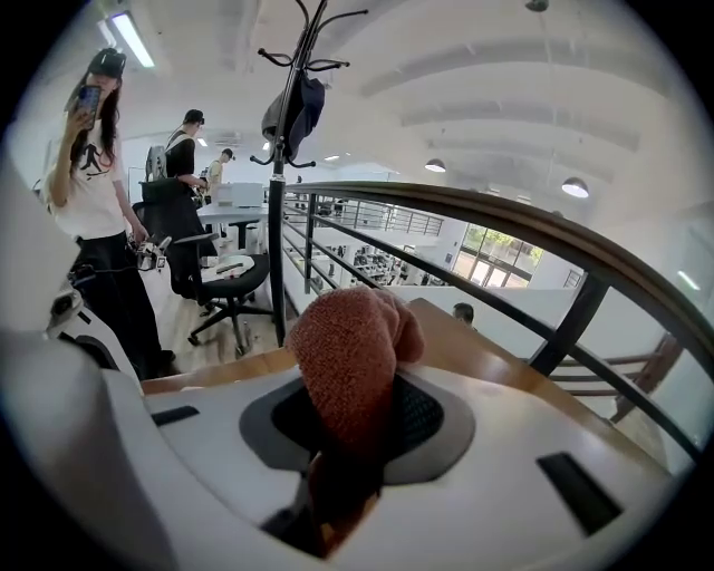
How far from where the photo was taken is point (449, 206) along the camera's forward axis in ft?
1.343

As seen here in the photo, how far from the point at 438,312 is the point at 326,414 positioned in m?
0.372

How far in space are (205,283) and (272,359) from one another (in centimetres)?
91.3

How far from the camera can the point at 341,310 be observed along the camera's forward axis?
77mm

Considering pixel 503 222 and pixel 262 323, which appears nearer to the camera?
pixel 503 222

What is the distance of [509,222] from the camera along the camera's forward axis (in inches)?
11.66

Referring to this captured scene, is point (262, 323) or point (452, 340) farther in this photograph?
point (262, 323)

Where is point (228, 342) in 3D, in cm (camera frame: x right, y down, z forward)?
(-95.8, 46.4, 102.1)

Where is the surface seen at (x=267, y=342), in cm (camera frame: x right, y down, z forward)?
(-67.6, 46.7, 112.1)

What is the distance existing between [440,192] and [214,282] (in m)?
1.117

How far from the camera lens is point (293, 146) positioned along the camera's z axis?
0.415m

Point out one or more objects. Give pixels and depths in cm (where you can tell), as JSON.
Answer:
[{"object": "railing", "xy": [502, 239]}, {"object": "coat rack", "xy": [278, 212], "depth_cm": 51.3}, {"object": "reddish-brown cloth", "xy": [351, 357], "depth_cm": 7.1}]

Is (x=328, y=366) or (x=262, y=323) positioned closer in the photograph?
(x=328, y=366)

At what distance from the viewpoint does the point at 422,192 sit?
0.462m

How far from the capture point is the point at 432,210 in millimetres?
459

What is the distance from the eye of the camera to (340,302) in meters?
0.079

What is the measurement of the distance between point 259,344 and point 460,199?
54.95 inches

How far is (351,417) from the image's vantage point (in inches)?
2.74
